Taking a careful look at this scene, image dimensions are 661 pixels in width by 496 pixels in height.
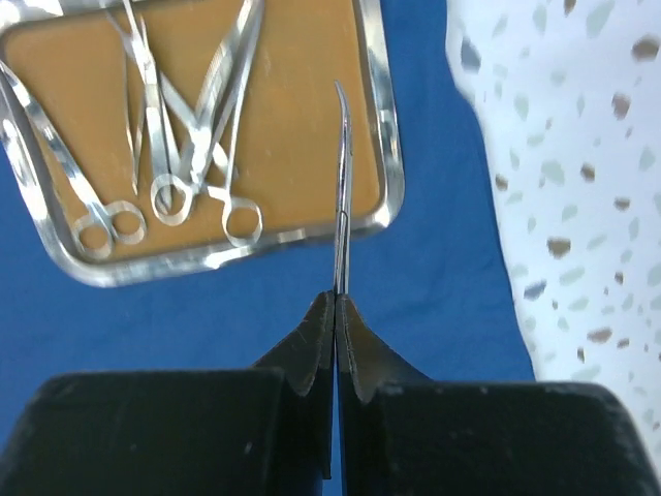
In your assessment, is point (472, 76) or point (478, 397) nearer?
point (478, 397)

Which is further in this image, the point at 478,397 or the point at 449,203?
the point at 449,203

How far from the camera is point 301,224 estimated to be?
0.966 feet

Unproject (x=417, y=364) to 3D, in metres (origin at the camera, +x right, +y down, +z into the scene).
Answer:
(0.063, 0.088, 0.326)

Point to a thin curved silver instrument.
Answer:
[340,186]

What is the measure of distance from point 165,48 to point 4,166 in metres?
0.14

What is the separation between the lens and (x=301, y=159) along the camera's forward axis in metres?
0.28

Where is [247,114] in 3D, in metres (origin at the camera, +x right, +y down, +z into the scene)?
(-0.062, -0.095, 0.274)

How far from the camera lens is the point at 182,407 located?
3.2cm

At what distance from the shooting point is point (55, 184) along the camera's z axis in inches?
11.02

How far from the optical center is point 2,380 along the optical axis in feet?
1.05

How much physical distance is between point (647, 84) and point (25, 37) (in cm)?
42.0

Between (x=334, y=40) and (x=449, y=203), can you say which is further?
(x=449, y=203)

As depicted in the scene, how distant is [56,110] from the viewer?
268 mm

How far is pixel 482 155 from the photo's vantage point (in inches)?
11.11

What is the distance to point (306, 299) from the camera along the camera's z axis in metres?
0.31

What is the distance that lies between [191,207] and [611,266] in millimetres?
327

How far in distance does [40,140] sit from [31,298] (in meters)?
0.12
